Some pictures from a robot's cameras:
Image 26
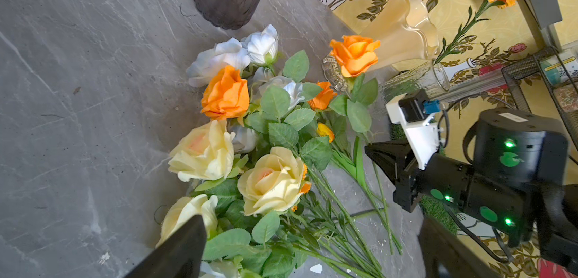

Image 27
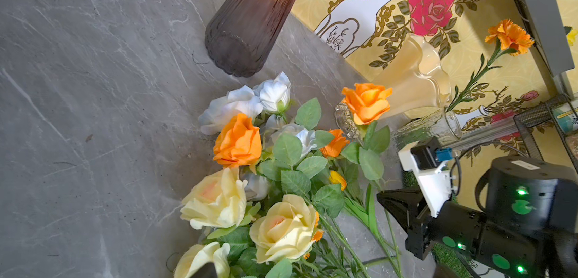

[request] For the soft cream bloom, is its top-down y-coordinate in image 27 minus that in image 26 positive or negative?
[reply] Positive
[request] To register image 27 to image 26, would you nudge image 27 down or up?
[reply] Up
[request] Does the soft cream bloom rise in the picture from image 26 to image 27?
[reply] No
